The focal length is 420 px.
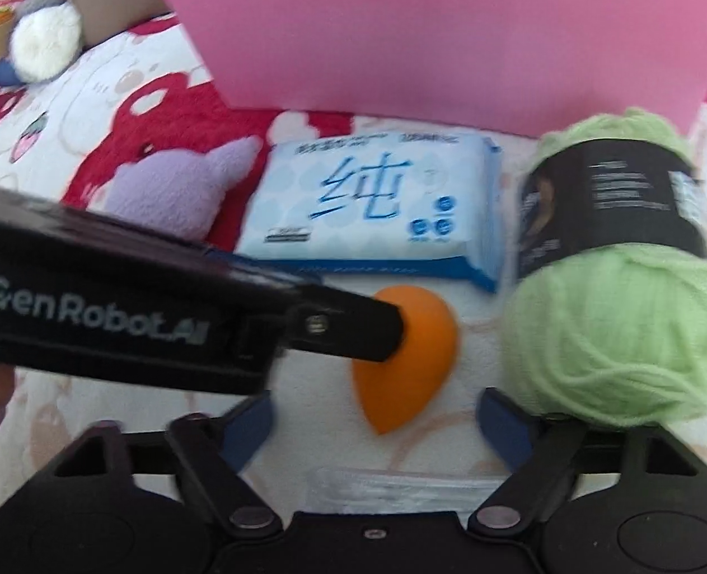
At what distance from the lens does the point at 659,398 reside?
7.9 centimetres

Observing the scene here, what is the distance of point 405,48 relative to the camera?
0.584 ft

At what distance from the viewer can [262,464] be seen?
0.151m

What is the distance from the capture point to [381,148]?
0.193 m

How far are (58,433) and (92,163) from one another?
0.219 metres

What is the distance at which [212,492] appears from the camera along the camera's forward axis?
0.199ft

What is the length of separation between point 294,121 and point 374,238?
0.122 metres

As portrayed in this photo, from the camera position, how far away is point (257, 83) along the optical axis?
23.5cm

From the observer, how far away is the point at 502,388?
0.146m

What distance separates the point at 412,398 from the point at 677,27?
18.2cm

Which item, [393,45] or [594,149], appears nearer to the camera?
[594,149]

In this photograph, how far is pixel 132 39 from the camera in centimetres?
40.3

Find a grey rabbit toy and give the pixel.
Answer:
(37,0)

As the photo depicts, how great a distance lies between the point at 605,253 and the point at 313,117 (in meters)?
0.200

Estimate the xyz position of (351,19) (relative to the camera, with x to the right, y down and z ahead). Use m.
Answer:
(-0.003, -0.129, 0.171)

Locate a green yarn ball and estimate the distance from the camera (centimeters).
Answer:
[619, 296], 8.8 centimeters

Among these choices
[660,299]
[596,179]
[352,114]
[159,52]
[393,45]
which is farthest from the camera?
[159,52]

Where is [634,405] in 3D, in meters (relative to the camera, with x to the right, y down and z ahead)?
(0.070, 0.029, 0.084)

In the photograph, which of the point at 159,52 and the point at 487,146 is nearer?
the point at 487,146
